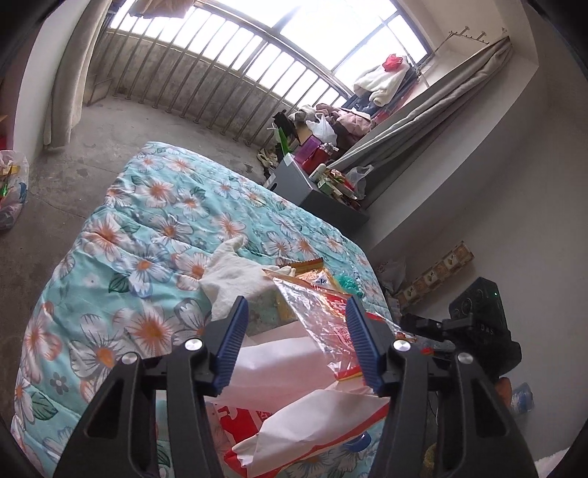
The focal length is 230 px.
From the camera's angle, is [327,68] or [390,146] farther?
[327,68]

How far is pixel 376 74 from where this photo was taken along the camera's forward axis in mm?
1503

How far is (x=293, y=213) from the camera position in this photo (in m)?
0.503

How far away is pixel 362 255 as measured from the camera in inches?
25.31

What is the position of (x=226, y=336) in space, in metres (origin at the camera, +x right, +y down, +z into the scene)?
(-0.028, 0.037, 0.085)

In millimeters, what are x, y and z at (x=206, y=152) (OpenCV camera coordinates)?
(-644, -700, 1469)

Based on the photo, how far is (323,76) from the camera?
1.672 m

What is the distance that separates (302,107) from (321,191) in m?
0.912

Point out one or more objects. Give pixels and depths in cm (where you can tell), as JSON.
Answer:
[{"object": "white cloth", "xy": [235, 272], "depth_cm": 22.1}, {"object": "red-and-white bag", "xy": [294, 416], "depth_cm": 9.7}, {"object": "clear red-printed wrapper", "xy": [323, 324]}]

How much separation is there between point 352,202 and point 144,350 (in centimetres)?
126.2

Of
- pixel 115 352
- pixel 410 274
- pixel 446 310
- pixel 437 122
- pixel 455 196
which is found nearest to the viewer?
pixel 115 352

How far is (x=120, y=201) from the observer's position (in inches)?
8.83

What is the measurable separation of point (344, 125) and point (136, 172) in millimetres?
1524

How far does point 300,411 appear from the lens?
0.099 metres

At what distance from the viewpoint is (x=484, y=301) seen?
0.194 metres

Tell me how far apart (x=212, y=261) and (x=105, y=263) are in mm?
127

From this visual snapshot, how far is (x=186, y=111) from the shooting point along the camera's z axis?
1604mm

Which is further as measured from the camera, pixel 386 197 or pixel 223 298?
pixel 386 197
